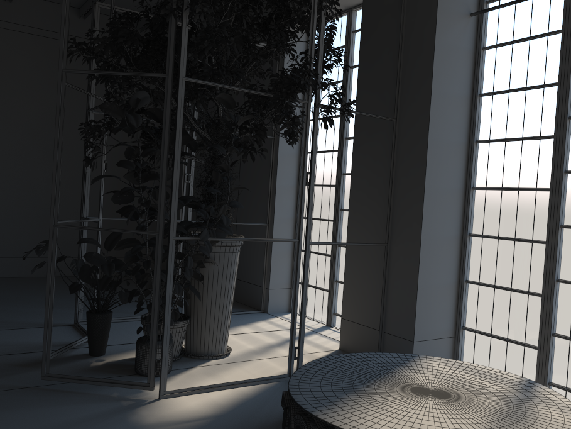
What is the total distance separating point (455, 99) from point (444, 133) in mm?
336

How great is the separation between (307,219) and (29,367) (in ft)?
8.21

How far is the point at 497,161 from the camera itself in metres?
4.80

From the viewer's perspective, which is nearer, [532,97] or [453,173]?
[532,97]

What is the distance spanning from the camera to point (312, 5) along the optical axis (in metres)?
4.47

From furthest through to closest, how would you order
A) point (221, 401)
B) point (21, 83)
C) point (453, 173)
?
point (21, 83) > point (453, 173) > point (221, 401)

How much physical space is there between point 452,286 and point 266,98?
2349mm

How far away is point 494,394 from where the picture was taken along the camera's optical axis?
330 cm

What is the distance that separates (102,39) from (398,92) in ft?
8.31

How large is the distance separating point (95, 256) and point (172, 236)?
0.60 meters

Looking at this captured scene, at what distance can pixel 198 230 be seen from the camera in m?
9.02

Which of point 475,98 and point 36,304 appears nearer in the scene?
point 475,98

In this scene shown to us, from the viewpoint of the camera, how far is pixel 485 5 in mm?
4955

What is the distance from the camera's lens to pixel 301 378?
3.40 m

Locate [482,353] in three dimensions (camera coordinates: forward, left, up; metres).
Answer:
(4.85, -1.73, -1.22)

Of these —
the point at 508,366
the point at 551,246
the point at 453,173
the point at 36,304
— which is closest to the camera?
the point at 551,246

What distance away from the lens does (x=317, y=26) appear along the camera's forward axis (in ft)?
16.2

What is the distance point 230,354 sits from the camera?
17.0 feet

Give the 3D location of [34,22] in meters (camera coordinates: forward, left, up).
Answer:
(8.71, 3.87, 2.96)

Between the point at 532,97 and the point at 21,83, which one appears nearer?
the point at 532,97

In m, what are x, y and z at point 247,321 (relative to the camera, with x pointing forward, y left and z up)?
(6.64, 0.45, -1.27)

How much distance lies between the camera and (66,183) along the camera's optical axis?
9088 millimetres

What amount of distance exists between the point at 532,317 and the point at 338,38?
3996 mm
